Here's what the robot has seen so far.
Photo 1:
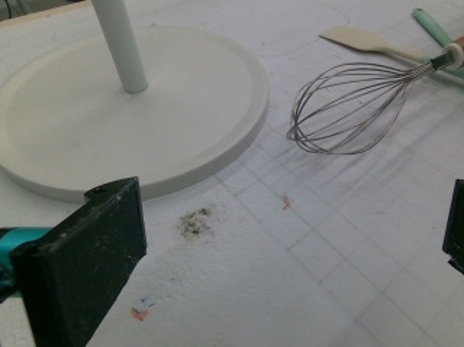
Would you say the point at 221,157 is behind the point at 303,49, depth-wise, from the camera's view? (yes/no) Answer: no
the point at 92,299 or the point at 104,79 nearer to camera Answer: the point at 92,299
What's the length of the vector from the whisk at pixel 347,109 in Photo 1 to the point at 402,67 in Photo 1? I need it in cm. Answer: 9.0cm
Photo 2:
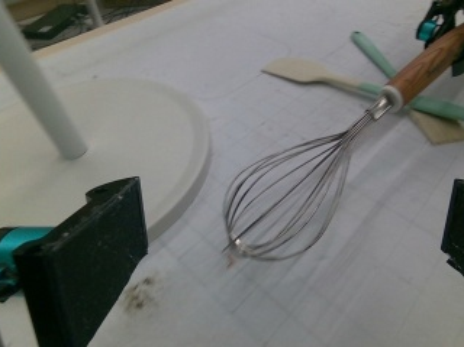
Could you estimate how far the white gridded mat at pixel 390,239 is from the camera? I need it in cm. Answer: 18.9cm
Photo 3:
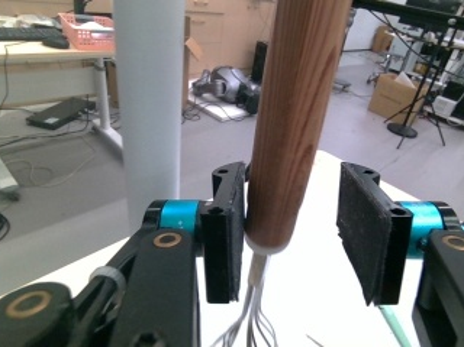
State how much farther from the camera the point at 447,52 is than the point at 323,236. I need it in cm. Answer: 259.1cm
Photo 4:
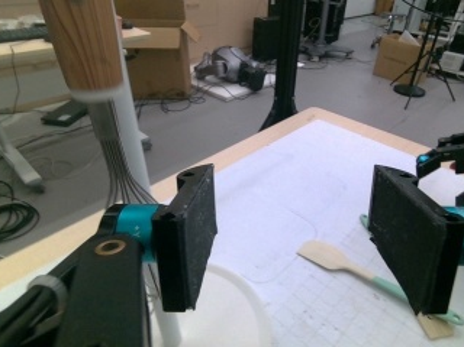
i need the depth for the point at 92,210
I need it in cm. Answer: 146.0cm
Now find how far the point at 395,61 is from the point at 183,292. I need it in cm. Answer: 334.0cm
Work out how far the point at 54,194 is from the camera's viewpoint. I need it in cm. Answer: 155.9cm
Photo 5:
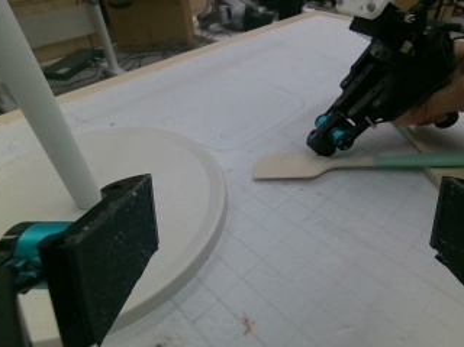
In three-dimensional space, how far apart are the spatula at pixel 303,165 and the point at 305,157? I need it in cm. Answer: 1.3cm
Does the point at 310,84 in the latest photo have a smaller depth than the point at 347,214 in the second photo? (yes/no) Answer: no
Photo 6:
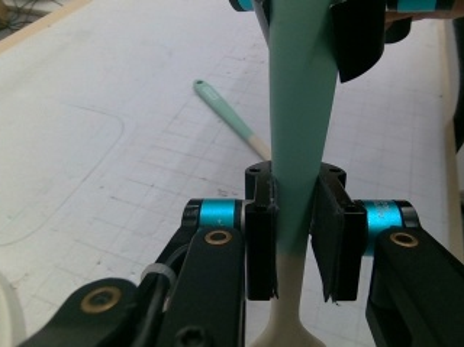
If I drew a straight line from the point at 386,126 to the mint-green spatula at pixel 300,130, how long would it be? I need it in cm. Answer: 23.3cm
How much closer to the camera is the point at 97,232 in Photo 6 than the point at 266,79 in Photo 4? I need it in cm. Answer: 258.9cm
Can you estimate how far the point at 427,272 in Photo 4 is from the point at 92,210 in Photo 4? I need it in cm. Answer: 154.7cm
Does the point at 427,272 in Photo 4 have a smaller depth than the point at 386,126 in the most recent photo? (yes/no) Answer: yes
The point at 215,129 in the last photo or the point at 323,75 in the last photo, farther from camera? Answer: the point at 215,129 in the last photo
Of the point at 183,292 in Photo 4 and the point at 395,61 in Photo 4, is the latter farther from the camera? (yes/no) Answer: yes
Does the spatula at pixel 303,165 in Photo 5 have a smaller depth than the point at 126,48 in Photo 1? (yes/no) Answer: no
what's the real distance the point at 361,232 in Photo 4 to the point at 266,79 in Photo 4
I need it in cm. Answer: 253.7cm
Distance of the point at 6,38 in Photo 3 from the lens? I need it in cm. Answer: 130.3cm
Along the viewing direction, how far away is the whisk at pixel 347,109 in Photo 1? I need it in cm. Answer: 24.4cm
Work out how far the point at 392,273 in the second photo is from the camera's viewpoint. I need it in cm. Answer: 17.4cm
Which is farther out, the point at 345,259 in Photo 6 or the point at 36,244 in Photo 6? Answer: the point at 36,244 in Photo 6
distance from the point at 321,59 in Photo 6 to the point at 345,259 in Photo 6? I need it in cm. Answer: 4.9cm
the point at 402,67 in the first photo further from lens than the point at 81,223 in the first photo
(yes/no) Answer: yes
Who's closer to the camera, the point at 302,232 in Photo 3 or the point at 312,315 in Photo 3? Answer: the point at 312,315 in Photo 3
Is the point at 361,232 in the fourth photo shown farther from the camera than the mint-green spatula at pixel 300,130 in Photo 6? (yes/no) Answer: yes
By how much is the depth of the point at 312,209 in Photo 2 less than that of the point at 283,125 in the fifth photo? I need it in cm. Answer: 12.6cm
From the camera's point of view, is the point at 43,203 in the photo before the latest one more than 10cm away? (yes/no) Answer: yes
